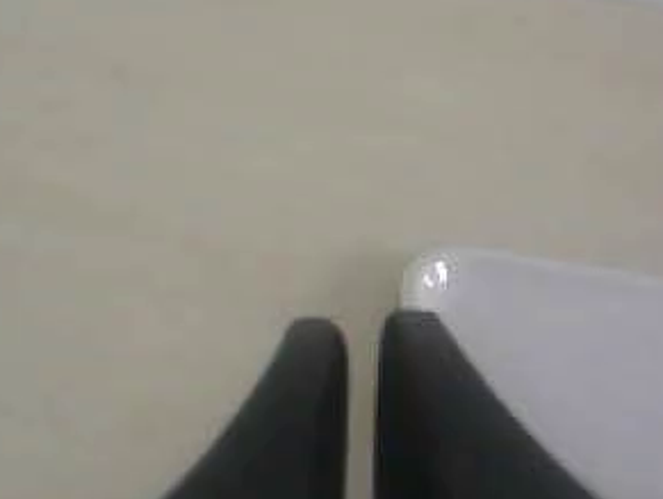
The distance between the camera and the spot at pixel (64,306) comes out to 39.3 cm.
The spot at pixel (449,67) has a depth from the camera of 57.8 cm.
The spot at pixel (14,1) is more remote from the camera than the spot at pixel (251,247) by 10.6 cm.
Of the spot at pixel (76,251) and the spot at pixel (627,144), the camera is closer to the spot at pixel (76,251).
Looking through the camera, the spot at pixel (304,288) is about 42.1 cm away.
